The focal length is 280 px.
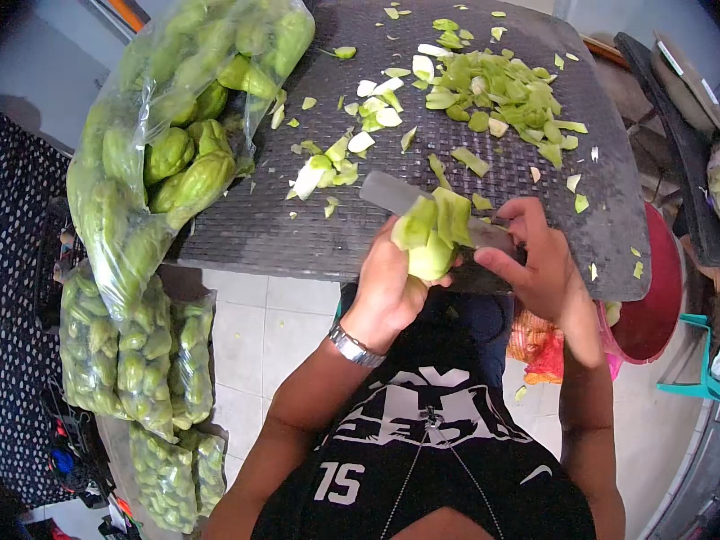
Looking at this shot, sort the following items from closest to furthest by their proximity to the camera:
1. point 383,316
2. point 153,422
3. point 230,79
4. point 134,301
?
point 383,316 < point 134,301 < point 230,79 < point 153,422

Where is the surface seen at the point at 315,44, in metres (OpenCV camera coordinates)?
(-0.092, -0.459, 0.423)

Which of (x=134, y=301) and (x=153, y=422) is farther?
(x=153, y=422)

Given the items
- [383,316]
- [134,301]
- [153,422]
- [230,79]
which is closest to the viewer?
[383,316]

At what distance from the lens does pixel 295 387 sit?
318 millimetres

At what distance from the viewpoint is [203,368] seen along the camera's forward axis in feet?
3.214

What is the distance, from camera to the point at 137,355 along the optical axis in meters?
0.701

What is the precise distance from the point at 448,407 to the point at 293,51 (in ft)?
2.003

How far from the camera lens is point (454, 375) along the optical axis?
348mm

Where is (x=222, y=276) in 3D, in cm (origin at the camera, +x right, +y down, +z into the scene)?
(-61.1, 2.8, 112.9)

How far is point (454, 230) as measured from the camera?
0.783ft

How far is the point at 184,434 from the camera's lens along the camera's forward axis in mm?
927

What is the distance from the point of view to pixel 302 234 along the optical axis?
0.380 metres

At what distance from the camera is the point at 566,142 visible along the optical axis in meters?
0.324

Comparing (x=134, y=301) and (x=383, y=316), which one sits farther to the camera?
(x=134, y=301)

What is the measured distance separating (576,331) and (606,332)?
39.6 cm

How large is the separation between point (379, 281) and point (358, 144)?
24.5cm

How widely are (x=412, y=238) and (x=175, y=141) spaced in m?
0.353

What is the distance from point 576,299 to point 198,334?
119.0cm

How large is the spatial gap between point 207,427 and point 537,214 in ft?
4.619

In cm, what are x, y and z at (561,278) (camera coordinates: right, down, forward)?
(19.3, 0.9, 21.7)

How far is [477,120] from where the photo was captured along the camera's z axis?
35.2 cm

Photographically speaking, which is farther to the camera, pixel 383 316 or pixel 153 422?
pixel 153 422
